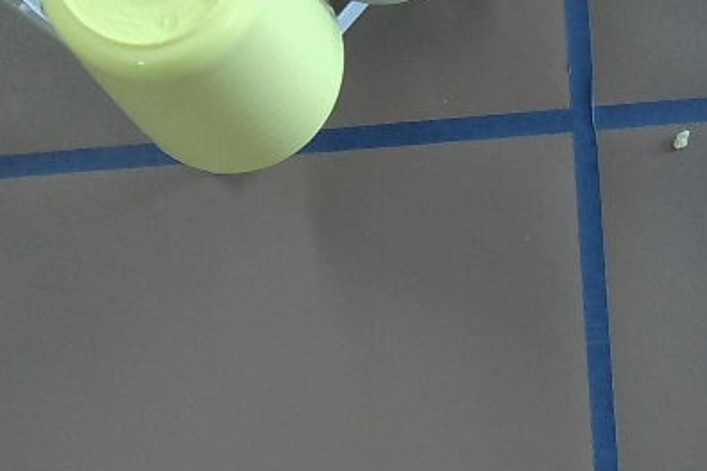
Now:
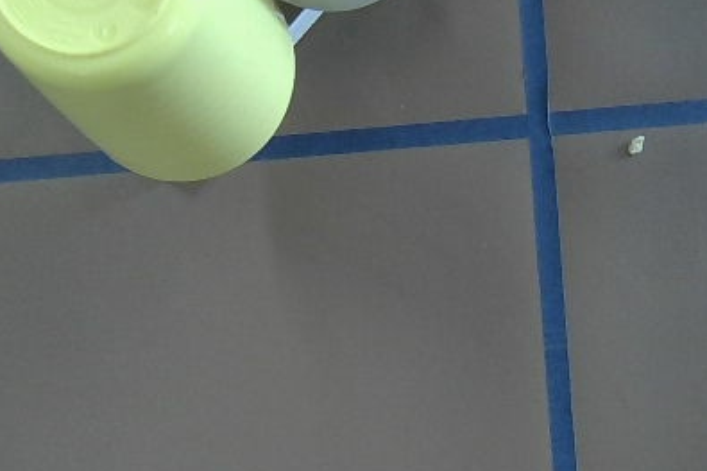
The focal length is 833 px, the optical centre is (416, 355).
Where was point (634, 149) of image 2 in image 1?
[679, 144]
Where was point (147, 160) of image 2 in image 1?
[199, 151]
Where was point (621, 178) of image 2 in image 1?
[666, 173]
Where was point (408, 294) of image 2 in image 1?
[450, 288]
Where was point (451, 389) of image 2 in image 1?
[492, 384]
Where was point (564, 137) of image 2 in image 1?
[608, 131]
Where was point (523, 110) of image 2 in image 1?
[567, 104]
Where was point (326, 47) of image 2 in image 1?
[370, 41]
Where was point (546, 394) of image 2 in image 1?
[587, 390]
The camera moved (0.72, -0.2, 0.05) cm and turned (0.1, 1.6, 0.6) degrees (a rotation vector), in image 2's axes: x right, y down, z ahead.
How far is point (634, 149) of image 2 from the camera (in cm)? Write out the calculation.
Match in image 1: (679, 144)
Lens distortion: small
Corrected for the turn = (679, 144) rotated by (-0.1, -1.6, -0.6) degrees = (651, 145)
Parallax in x = 651 − 634 = 17 px
Pixels from centre = 651 − 416 = 235 px
Depth = (focal length × move right − pixels from centre × move ahead) / parallax = (833 × 0.72 − 235 × 0.05) / 17 = (599.76 − 11.75) / 17 = 588.01 / 17 = 34.6 cm
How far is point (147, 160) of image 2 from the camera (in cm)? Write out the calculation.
Match in image 1: (199, 151)
Lens distortion: small
Corrected for the turn = (199, 151) rotated by (-0.1, -1.6, -0.6) degrees = (172, 153)
Parallax in x = 172 − 147 = 25 px
Pixels from centre = 172 − 416 = -244 px
Depth = (focal length × move right − pixels from centre × move ahead) / parallax = (833 × 0.72 − (-244) × 0.05) / 25 = (599.76 − (-12.2)) / 25 = 611.96 / 25 = 24.5 cm
